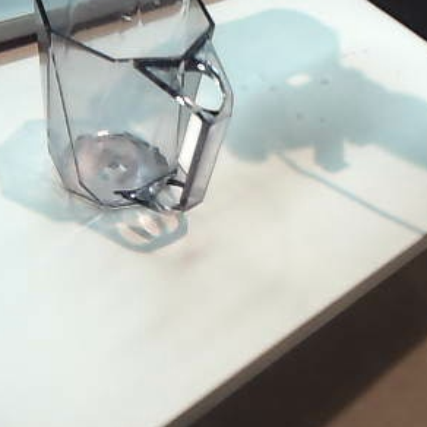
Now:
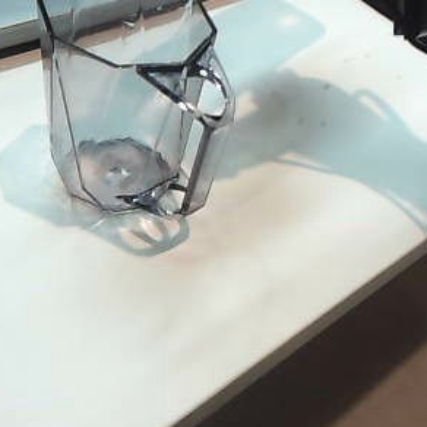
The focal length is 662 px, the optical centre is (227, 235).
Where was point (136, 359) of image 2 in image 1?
[135, 354]
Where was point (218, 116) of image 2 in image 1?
[216, 111]
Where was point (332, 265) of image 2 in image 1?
[332, 261]
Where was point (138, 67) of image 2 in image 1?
[135, 62]
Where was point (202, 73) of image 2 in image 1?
[200, 68]
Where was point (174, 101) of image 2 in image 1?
[172, 96]
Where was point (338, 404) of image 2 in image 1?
[337, 401]
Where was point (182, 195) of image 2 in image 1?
[180, 190]
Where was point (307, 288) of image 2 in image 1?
[307, 284]
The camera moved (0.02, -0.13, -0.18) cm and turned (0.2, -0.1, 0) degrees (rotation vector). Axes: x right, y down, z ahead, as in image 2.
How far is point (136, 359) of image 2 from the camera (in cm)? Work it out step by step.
In image 1: (135, 354)
Lens distortion: small
Without the rotation = (135, 354) rotated by (-0.2, 0.1, 0) degrees = (136, 356)
Shift in y = 356 - 359 = -3 px, too small to triangulate
Estimated depth ≈ 30.6 cm
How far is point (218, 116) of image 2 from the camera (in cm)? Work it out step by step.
In image 1: (216, 111)
Lens distortion: small
Without the rotation = (216, 111) rotated by (-0.2, 0.1, 0) degrees = (217, 113)
Shift in y = 113 - 116 = -3 px, too small to triangulate
Estimated depth ≈ 28.6 cm
